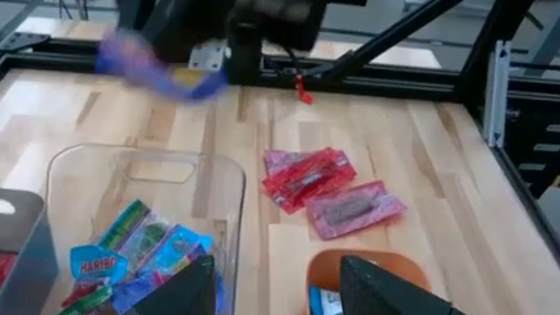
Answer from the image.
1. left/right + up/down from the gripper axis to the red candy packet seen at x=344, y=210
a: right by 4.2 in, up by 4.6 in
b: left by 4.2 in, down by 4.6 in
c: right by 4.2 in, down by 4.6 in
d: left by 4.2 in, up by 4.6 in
c
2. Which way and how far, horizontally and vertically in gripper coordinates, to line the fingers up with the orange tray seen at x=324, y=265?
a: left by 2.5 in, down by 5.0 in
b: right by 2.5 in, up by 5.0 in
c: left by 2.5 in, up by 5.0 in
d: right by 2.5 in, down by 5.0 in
d
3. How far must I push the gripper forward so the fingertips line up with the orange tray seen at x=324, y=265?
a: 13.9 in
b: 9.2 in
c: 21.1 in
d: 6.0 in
b
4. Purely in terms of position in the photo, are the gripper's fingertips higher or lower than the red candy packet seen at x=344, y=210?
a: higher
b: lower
b
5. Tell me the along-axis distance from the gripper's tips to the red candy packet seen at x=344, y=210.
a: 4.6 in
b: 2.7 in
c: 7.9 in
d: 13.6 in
d
